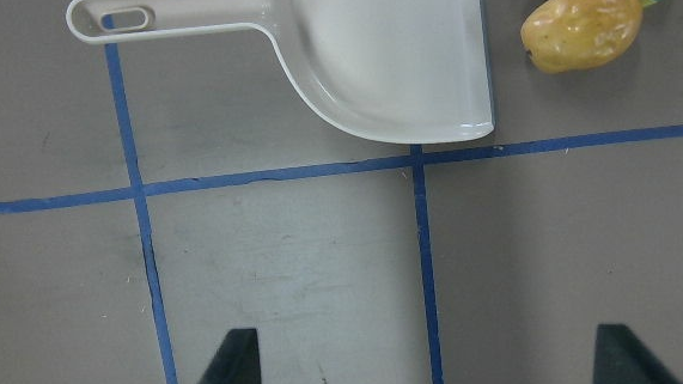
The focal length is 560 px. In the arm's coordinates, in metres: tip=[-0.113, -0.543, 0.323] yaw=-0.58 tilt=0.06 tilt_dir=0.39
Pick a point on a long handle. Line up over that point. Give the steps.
Long handle: pixel (170, 16)
Where the gripper would land: (396, 181)
Error right in the image ≈ -0.154 m
Error up in the image ≈ 0.126 m
Image right, in the arm's axes = (cos(yaw), sin(yaw)) = (cos(-0.58), sin(-0.58)) = (0.836, -0.548)
Image up, in the arm's axes = (-sin(yaw), cos(yaw)) = (0.548, 0.836)
Move = error right × image right + error up × image up = -0.154 × (0.836, -0.548) + 0.126 × (0.548, 0.836) = (-0.060, 0.190) m
Goal = tip + move = (-0.113, -0.543) + (-0.060, 0.190) = (-0.173, -0.353) m
Distance to move = √((-0.060)² + 0.190²) = 0.199 m
Lined up already (within 0.02 m)? 0.199 ≥ 0.02, so no
